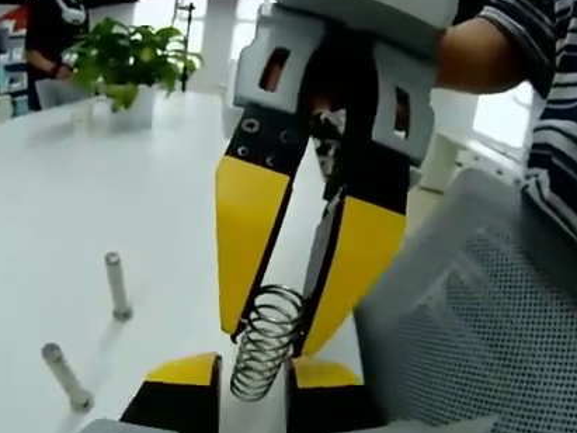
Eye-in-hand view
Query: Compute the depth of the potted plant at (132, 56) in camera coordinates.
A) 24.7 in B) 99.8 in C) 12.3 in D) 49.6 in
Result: A) 24.7 in
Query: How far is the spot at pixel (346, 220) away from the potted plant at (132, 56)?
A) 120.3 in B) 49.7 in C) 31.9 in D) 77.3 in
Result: C) 31.9 in
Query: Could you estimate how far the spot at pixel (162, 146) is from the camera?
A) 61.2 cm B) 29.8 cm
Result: A) 61.2 cm
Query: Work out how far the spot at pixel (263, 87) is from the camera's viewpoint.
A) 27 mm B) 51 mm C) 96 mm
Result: C) 96 mm
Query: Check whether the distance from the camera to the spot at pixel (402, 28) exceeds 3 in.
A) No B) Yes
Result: B) Yes
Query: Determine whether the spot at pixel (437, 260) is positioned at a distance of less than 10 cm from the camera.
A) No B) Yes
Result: A) No
